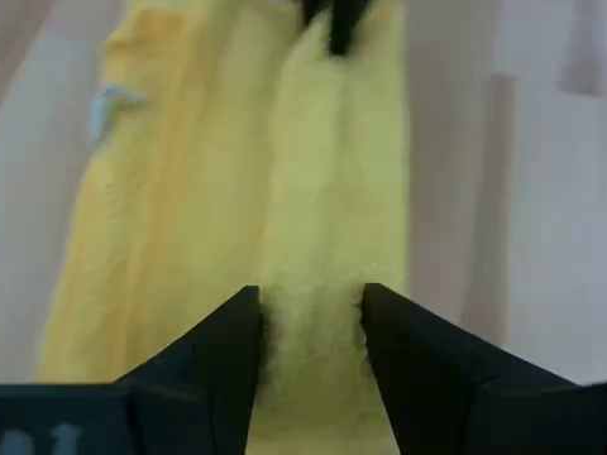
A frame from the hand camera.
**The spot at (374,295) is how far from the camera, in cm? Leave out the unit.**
9.9

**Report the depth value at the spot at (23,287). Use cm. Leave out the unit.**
12.7

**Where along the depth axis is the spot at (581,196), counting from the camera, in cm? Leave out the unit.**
16.6

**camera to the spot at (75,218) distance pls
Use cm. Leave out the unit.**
12.9

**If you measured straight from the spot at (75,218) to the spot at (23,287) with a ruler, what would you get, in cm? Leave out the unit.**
2.9

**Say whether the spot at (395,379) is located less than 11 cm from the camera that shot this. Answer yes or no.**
yes

